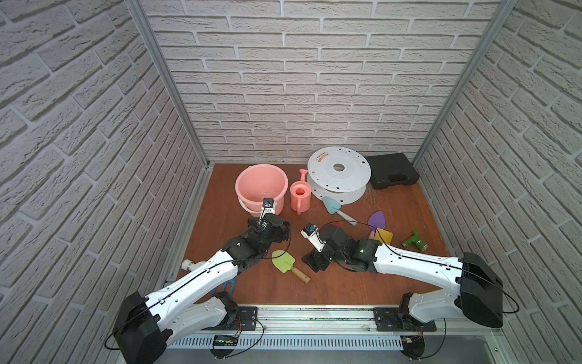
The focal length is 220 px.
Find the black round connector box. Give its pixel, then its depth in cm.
(413, 346), 73.3 cm
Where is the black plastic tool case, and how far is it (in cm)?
(388, 170), 108.1 cm
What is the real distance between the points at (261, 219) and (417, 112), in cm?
89.6
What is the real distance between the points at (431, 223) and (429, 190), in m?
0.208
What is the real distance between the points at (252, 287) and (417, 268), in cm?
58.2
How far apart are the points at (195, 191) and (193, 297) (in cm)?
79.6
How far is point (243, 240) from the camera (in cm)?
58.1
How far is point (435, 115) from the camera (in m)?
1.033
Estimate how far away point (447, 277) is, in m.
0.447
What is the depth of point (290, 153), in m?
1.218
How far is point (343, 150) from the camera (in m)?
1.158
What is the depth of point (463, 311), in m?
0.454
